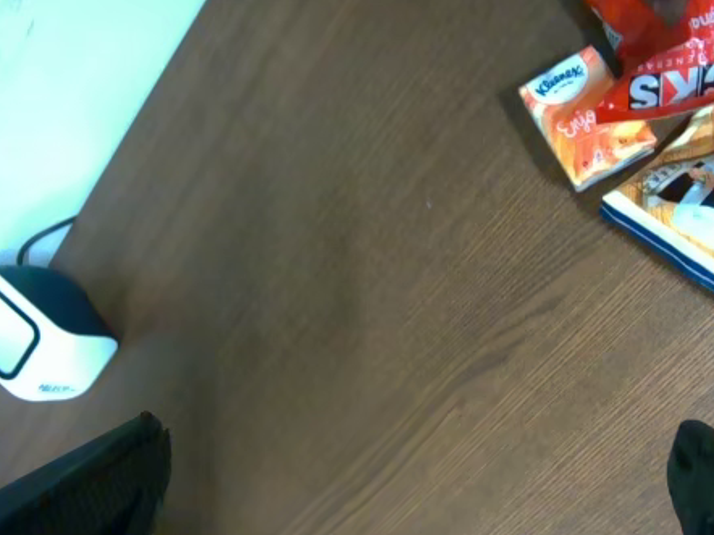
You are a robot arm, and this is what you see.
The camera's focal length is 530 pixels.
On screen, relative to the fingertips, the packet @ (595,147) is higher.
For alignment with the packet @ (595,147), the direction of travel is right.
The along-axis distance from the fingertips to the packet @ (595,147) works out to 235 millimeters.
